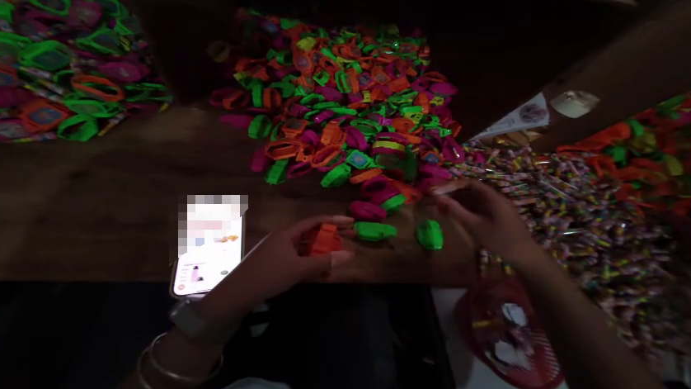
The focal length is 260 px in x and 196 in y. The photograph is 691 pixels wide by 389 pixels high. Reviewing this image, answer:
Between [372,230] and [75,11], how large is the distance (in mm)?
640

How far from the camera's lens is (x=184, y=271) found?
31.4cm

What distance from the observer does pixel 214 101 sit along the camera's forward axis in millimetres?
433

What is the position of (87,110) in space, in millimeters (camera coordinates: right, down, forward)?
(-359, -154, 327)

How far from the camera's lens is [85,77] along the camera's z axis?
300 mm

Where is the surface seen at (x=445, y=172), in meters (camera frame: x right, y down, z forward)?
(0.190, -0.057, 0.499)

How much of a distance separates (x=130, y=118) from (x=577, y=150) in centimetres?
89.3

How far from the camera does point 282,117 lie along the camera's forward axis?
1.444 feet

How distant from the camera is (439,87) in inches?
21.16

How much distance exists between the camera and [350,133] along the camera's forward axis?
0.448 metres

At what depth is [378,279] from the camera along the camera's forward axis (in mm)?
393

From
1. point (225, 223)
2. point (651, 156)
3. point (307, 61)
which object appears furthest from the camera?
point (651, 156)

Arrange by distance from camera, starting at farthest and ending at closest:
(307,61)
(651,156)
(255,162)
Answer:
(651,156)
(307,61)
(255,162)

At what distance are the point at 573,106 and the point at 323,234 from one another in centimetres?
59.6

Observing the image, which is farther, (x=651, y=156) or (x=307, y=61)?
(x=651, y=156)

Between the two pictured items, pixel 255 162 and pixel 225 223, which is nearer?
pixel 225 223

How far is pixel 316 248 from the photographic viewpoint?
0.278 metres

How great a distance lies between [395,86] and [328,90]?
0.145 meters

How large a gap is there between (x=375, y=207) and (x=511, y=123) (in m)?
0.407

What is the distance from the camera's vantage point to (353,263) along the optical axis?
39.6 centimetres

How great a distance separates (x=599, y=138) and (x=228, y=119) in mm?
768

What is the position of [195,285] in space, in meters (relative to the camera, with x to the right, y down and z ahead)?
(-0.168, 0.131, 0.312)
